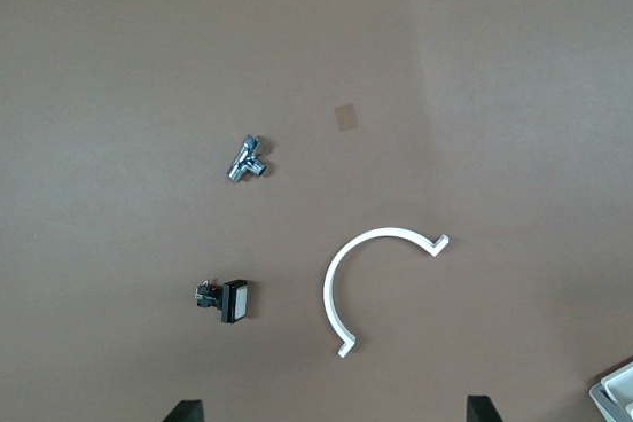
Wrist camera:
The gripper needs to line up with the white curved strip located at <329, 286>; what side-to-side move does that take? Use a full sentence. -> Measured sideways from the fingers, the position of the white curved strip located at <329, 286> is 0.04 meters left.
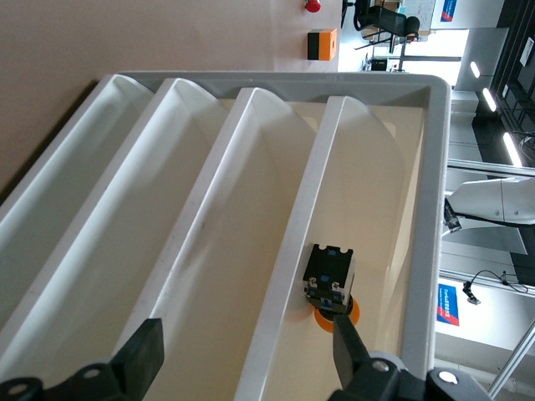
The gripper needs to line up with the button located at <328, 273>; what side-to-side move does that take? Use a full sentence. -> Measured sideways from the fingers, the position of the button located at <328, 273> is 0.05 meters right.
